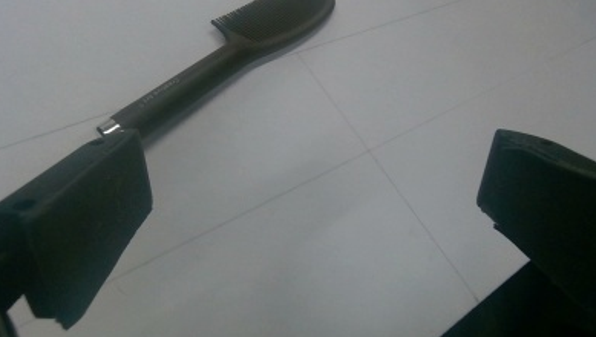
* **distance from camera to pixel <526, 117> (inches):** 10.3
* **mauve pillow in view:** NO.
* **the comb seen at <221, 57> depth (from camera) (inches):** 8.5
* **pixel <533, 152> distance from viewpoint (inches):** 2.9
